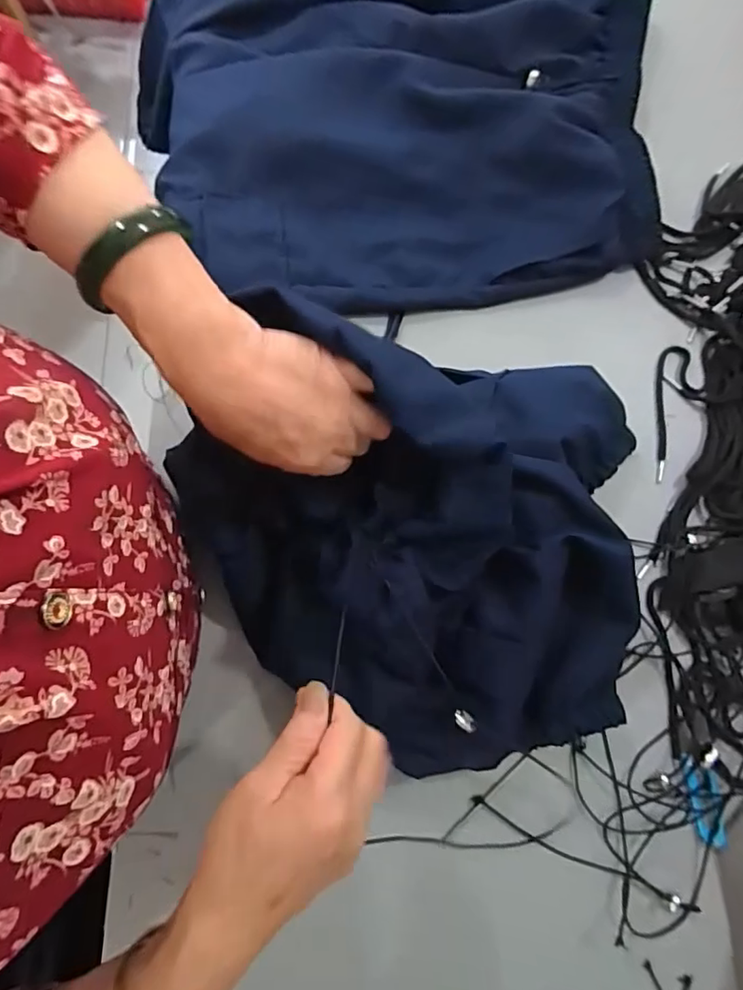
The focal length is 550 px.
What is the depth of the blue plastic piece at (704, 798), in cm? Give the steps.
Opposite edges: (699, 765), (715, 850)
True size ≈ 6.9 cm
Apparent size = sqrt((715 - 699)^2 + (850 - 765)^2) = 86 px
Distance from the camera = focal length * true size / apparent size = 550 * 6.9 / 86 = 44.1 cm
